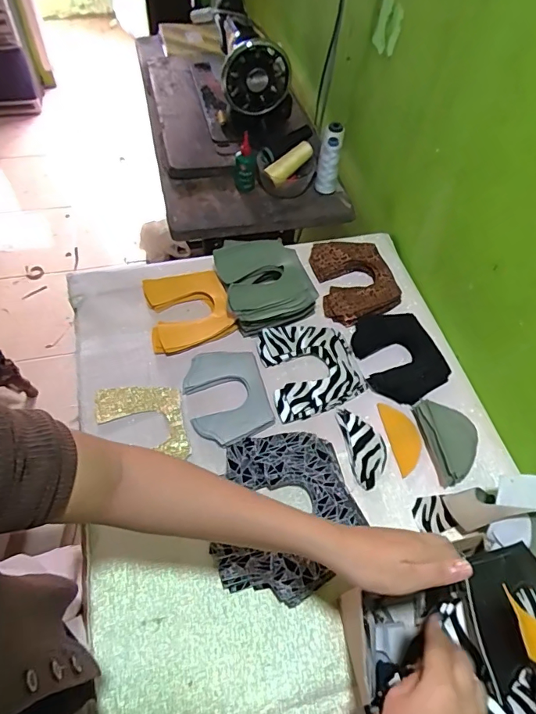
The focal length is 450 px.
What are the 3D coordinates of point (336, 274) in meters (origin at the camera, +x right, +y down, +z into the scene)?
(0.126, -0.152, 0.838)

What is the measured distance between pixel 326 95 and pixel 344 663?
109.2 cm

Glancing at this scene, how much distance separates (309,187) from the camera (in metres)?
0.973

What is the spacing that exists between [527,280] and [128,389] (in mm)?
576

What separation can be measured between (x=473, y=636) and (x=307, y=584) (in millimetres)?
192

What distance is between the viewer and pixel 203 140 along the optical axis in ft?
3.437

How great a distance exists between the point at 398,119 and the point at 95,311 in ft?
2.132

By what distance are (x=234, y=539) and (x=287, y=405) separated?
0.304m

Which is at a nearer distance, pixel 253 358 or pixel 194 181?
pixel 253 358

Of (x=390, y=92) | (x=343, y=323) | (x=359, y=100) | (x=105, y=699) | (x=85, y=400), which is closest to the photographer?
(x=105, y=699)

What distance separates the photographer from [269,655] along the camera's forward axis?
0.513 metres

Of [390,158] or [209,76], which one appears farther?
[209,76]

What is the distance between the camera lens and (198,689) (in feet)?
1.618

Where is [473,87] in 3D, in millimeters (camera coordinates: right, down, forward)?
(279, -367, 620)

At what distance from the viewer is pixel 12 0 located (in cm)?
200.6

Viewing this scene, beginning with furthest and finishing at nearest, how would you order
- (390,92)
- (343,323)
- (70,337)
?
(70,337), (390,92), (343,323)

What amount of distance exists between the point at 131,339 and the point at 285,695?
0.525 meters

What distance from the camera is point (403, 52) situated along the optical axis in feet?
2.604

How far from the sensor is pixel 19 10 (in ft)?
6.735

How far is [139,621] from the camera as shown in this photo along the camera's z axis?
0.524 m

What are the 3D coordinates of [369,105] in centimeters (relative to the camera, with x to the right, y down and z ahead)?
(20.7, -51.0, 92.4)

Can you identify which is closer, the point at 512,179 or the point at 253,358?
the point at 512,179

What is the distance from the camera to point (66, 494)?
32.1 centimetres
